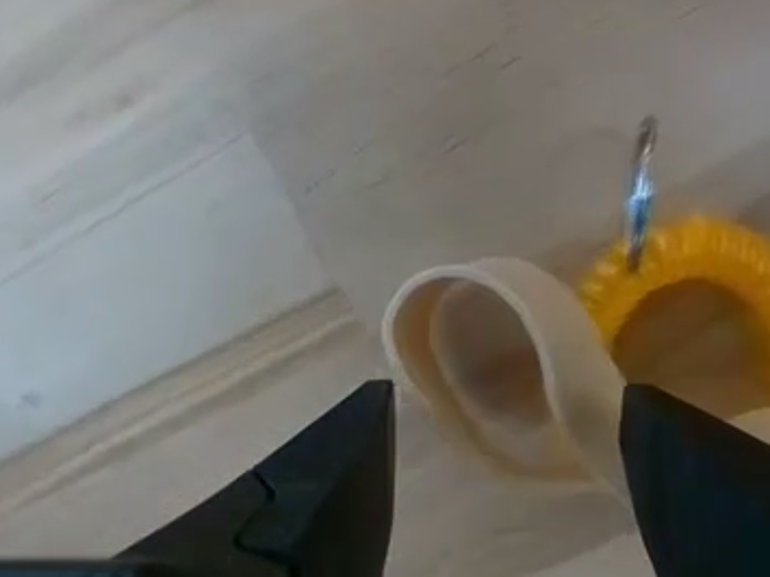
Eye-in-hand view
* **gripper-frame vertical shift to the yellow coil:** 1 inch up.
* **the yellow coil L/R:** Right.
